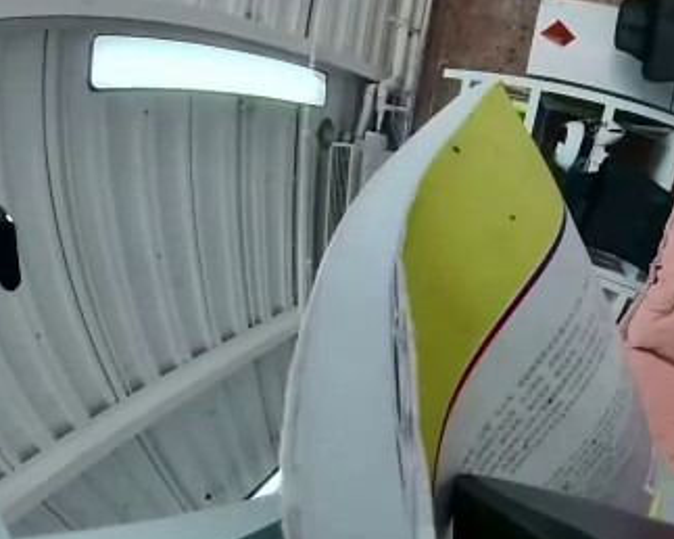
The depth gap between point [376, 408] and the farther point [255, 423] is 2.61 meters.
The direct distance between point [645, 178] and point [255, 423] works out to 3.23 meters.
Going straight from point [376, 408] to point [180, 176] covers 1.93 meters.
